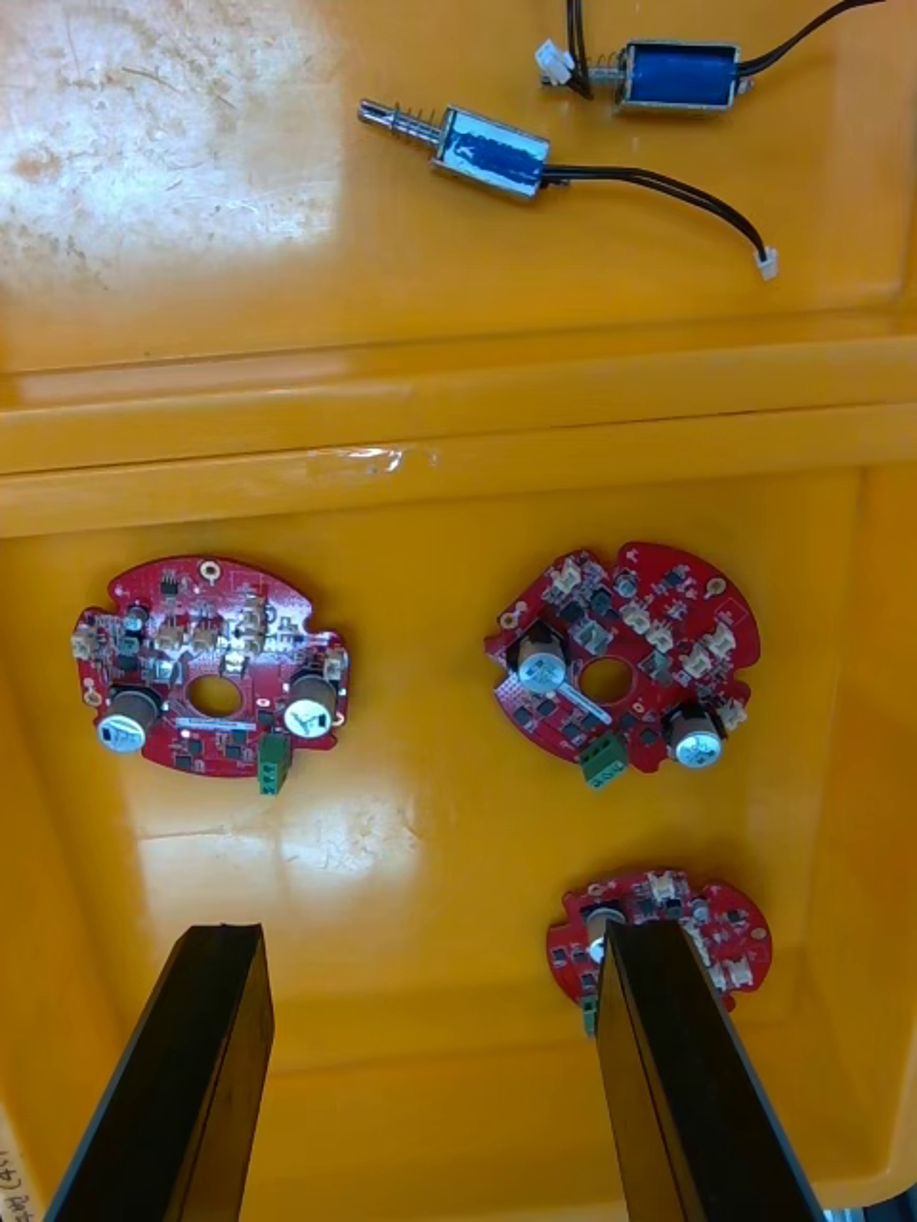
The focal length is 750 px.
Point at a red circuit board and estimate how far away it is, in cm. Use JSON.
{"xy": [660, 613], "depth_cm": 25.1}
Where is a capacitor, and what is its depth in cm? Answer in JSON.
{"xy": [125, 722], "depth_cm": 24.5}
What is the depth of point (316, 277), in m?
0.223
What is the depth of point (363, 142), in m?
0.211
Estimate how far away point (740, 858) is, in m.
0.304
